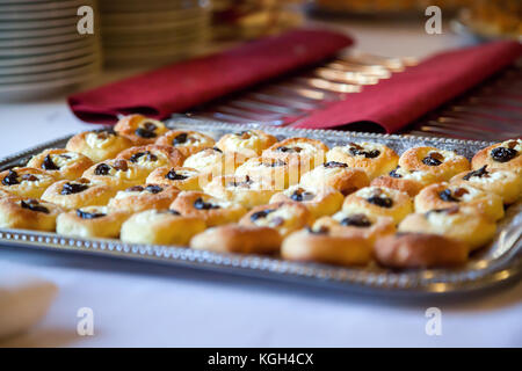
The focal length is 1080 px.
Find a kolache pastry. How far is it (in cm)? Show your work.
Location: (452, 225)
Opposite edges: (404, 219), (495, 230)
Span in pixels = √((495 − 404)² + (230 − 219)²) = 92 px
True span ≈ 5.4 cm
Distance from the camera = focal length × true span ÷ span in pixels = 1080 × 5.4 ÷ 92 = 63.4 cm
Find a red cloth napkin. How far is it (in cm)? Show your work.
Location: (205, 75)
Opposite edges: (75, 113), (349, 38)
Span in pixels = √((349 − 75)² + (113 − 38)²) = 284 px
True span ≈ 28.5 cm
Distance from the camera = focal length × true span ÷ span in pixels = 1080 × 28.5 ÷ 284 = 108.4 cm
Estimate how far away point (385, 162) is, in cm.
77.1
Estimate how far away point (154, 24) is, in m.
1.193
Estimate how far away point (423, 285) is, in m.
0.578
